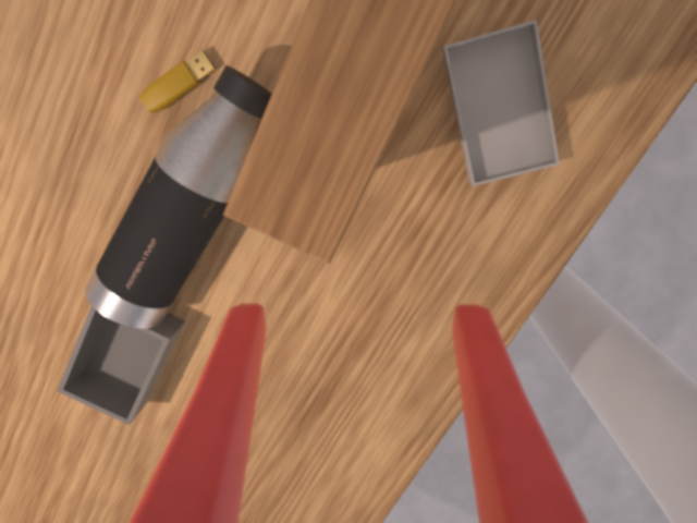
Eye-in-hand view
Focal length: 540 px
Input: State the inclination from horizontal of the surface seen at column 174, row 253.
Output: About 36 degrees
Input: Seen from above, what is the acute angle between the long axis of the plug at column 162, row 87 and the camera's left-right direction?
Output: About 33 degrees
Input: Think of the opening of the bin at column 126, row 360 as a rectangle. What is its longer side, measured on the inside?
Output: About 2.5 in
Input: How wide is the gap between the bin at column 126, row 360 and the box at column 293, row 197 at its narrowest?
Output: About 5.4 in
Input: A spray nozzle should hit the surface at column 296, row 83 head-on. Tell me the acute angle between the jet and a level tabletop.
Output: About 90 degrees
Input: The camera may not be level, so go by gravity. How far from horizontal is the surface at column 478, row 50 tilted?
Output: About 0 degrees
